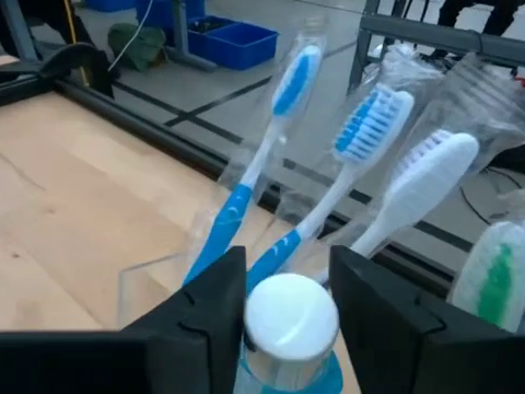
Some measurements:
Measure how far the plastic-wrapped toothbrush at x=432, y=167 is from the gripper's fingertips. 54 millimeters
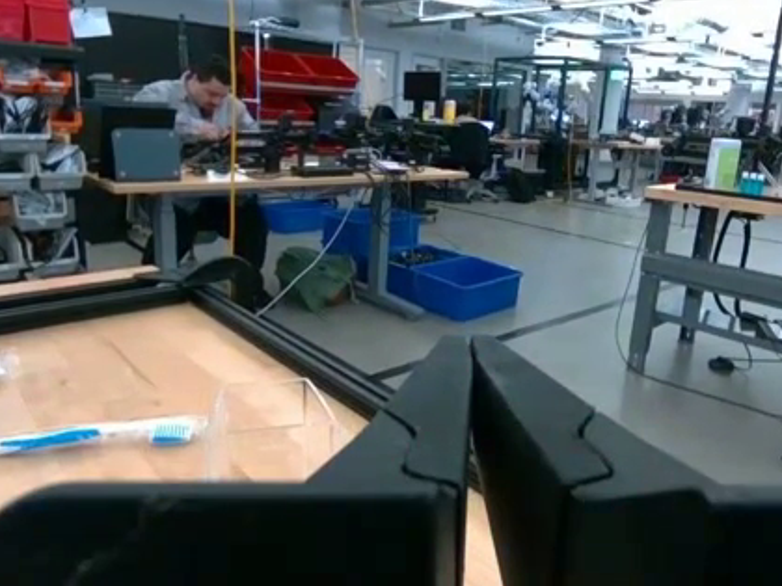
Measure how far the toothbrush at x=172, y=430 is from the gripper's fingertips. 393 millimeters
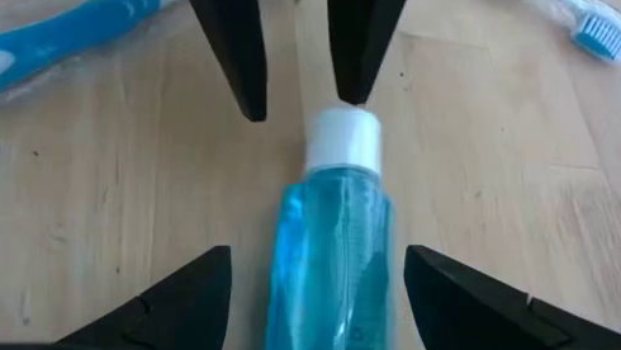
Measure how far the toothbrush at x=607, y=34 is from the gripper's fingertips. 202 millimeters
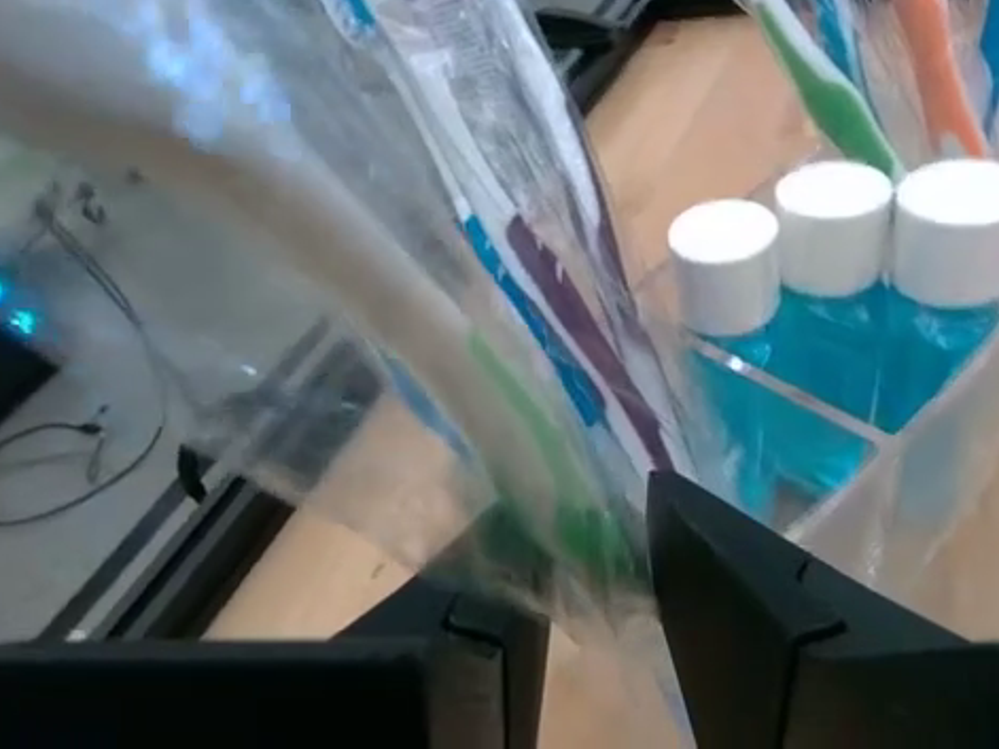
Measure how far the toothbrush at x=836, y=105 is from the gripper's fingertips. 104 millimeters
